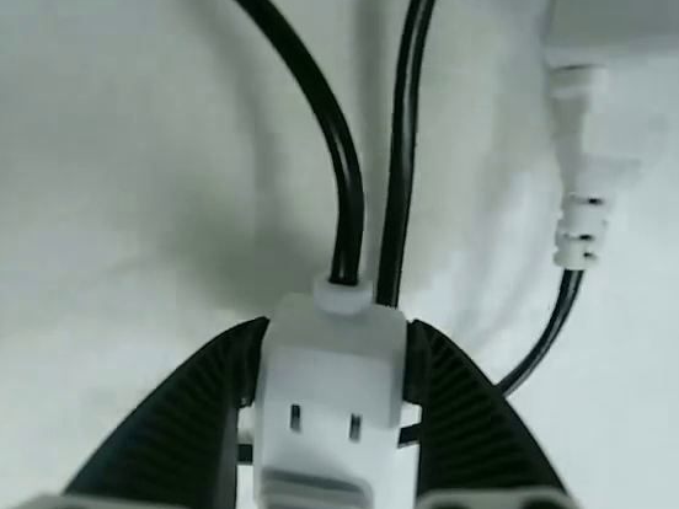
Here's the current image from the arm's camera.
<question>I need to know: is the white outlet socket near (331, 400) over 28 centimeters from the camera?</question>
<answer>no</answer>
<question>Determine whether the surface at (301, 411) is located at a distance greater than 30 centimeters from the camera.</question>
<answer>no</answer>
<question>Depth estimate for the surface at (600, 304), please. No need to be exact. Tell me briefly.</question>
<answer>From the viewpoint of this photo, the surface at (600, 304) is 19 centimeters away.</answer>
<question>At what distance from the camera does the surface at (84, 311) appear? No need to be exact. Tell me briefly.</question>
<answer>The estimated depth of the surface at (84, 311) from the camera is 15 centimeters.</answer>
